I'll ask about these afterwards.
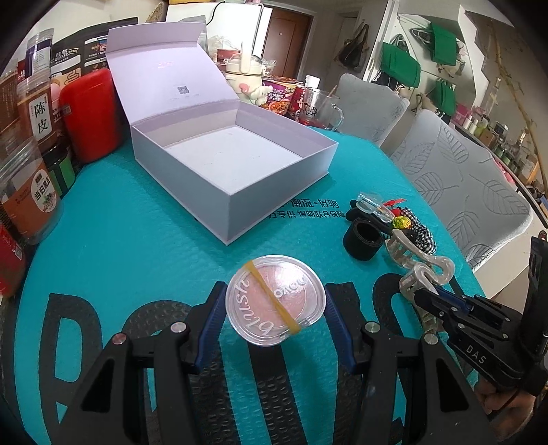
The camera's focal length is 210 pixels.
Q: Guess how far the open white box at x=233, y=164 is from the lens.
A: 28.4 centimetres
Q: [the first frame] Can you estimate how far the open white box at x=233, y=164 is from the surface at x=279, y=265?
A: 20.8 centimetres
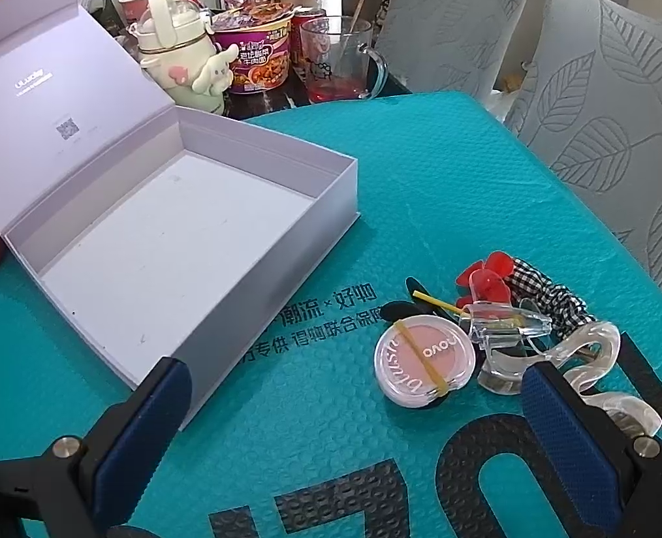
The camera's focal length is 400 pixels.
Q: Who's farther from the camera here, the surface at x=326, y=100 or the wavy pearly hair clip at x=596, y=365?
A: the surface at x=326, y=100
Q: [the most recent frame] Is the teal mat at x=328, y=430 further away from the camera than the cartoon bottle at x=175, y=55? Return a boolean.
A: false
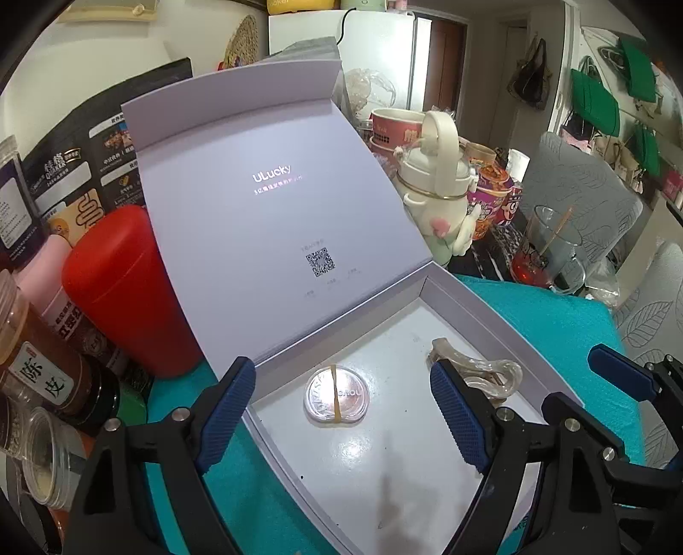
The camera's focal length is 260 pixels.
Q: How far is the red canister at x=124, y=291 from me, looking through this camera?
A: 13.9 centimetres
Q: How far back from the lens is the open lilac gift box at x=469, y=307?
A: 23.2 centimetres
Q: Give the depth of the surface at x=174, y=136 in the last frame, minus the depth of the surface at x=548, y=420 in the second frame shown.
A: 8.9 centimetres
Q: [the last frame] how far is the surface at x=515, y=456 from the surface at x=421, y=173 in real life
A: 23.9 centimetres
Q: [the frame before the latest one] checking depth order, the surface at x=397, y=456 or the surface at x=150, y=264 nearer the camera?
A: the surface at x=397, y=456
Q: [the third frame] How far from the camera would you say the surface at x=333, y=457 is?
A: 18.0 centimetres
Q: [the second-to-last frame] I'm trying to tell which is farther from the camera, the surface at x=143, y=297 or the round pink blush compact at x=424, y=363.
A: the surface at x=143, y=297
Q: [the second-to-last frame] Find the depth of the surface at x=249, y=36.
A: 44.4 centimetres
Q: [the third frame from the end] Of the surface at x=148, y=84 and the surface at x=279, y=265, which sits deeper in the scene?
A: the surface at x=148, y=84
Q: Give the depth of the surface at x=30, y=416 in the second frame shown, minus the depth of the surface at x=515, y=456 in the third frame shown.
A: 16.6 centimetres
